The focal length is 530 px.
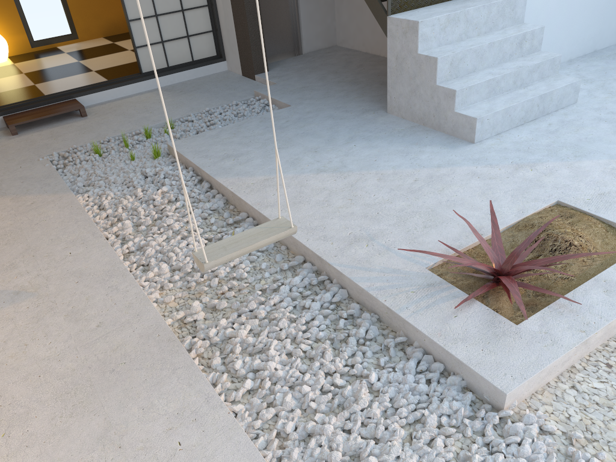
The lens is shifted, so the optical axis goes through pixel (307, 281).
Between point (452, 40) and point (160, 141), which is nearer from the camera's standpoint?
point (452, 40)

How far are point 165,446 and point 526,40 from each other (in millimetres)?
3980

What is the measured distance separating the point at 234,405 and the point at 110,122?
12.7 ft

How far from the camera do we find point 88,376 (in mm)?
2279

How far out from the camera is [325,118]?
442 cm

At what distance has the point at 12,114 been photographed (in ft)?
17.0

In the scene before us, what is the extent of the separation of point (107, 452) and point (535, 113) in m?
3.68

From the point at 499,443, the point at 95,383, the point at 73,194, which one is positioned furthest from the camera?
the point at 73,194

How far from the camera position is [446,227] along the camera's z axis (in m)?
2.88

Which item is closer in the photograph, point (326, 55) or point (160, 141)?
point (160, 141)

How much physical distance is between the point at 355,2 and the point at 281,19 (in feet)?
2.76

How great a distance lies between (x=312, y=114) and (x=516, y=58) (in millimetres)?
1669

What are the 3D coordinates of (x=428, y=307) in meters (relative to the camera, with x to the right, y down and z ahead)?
(0.53, 0.12, 2.36)

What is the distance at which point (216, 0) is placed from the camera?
577 cm

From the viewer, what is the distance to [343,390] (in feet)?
6.93

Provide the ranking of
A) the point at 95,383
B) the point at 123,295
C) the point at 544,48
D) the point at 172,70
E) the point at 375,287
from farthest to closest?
the point at 172,70, the point at 544,48, the point at 123,295, the point at 375,287, the point at 95,383

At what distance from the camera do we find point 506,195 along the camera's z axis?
3.11 metres

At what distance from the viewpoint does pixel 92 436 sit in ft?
6.62

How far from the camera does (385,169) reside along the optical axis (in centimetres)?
353

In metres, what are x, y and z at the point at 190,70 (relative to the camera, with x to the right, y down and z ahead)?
(-1.31, -2.37, 5.96)

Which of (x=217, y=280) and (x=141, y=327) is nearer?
(x=141, y=327)

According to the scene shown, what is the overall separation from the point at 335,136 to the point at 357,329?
2110 millimetres

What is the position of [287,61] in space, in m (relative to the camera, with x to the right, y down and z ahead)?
(-0.24, -2.51, 6.06)
